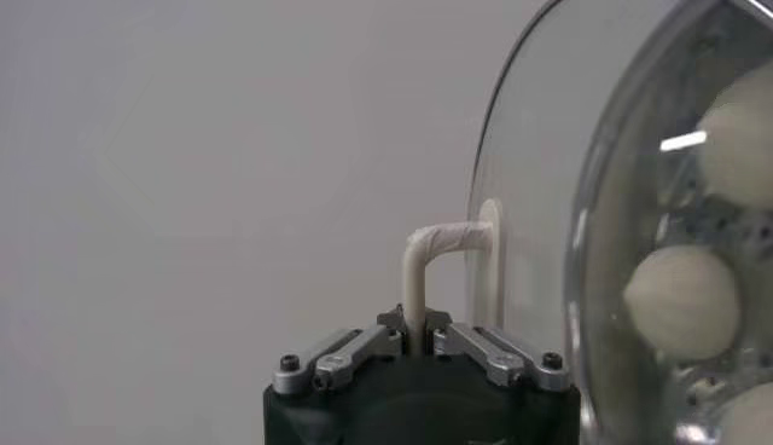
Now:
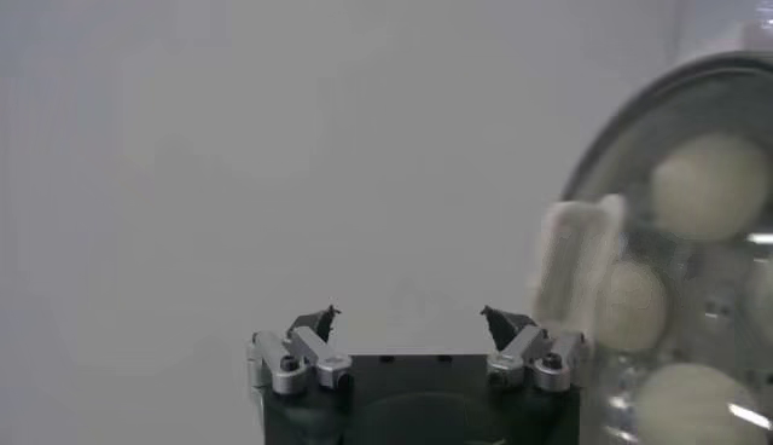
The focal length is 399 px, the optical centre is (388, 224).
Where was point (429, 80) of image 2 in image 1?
[364, 91]
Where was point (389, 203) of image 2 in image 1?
[352, 235]
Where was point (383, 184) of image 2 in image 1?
[340, 216]
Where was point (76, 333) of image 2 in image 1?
out of view
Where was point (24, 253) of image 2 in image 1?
out of view
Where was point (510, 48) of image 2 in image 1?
[444, 36]
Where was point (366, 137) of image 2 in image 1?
[311, 169]
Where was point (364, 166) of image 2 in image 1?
[315, 201]
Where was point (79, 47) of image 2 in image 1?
out of view
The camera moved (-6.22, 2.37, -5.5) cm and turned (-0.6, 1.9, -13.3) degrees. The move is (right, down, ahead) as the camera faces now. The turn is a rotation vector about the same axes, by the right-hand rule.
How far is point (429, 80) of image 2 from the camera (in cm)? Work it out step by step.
Match in image 1: (364, 91)
Lens distortion: small
Corrected for the turn = (364, 91) rotated by (0.6, -1.9, 13.3) degrees = (383, 83)
Shift in x = 383 − 429 = -46 px
Pixels from centre = 383 − 388 = -5 px
Depth = (focal length × move right − pixels from centre × move ahead) ÷ shift = (399 × (-6.22) − (-5) × (-5.5)) ÷ (-46) = (-2481.78 − 27.5) ÷ (-46) = -2509.28 ÷ (-46) = 54.5 cm
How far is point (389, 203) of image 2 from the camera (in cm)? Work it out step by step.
Match in image 1: (352, 235)
Lens distortion: small
Corrected for the turn = (352, 235) rotated by (0.6, -1.9, 13.3) degrees = (338, 221)
Shift in x = 338 − 389 = -51 px
Pixels from centre = 338 − 388 = -50 px
Depth = (focal length × move right − pixels from centre × move ahead) ÷ shift = (399 × (-6.22) − (-50) × (-5.5)) ÷ (-51) = (-2481.78 − 275) ÷ (-51) = -2756.78 ÷ (-51) = 54.1 cm
